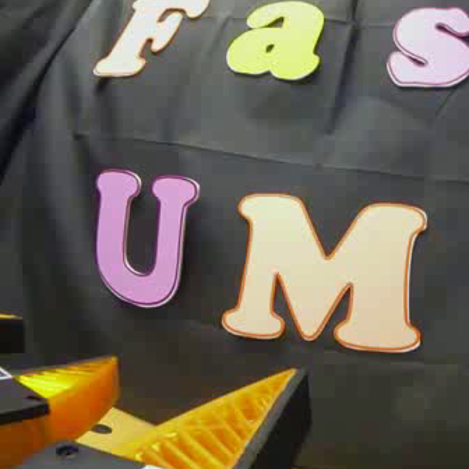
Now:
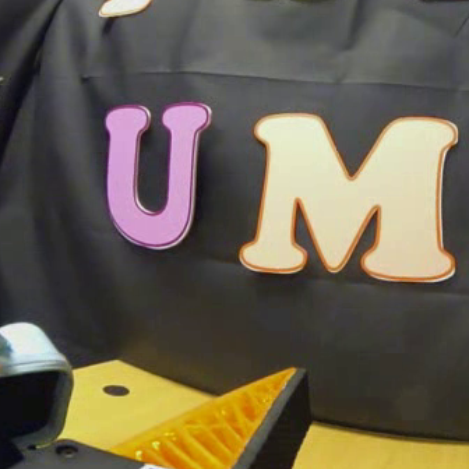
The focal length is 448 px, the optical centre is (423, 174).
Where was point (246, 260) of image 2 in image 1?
[228, 324]
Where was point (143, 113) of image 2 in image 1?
[133, 180]
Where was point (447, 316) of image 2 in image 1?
[411, 381]
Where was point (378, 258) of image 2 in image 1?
[350, 330]
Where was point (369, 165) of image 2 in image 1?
[343, 246]
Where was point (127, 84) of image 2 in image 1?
[119, 148]
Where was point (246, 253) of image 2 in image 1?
[228, 318]
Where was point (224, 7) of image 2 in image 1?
[213, 81]
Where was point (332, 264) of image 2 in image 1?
[308, 333]
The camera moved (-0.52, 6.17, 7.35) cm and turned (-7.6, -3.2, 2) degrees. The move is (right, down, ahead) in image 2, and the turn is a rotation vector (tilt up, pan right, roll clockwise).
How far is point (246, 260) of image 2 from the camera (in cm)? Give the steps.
Match in image 1: (228, 324)
Lens distortion: too large to triangulate
Depth ≈ 71.4 cm
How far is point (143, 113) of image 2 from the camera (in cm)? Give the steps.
Match in image 1: (133, 180)
Lens distortion: too large to triangulate
Depth ≈ 75.9 cm
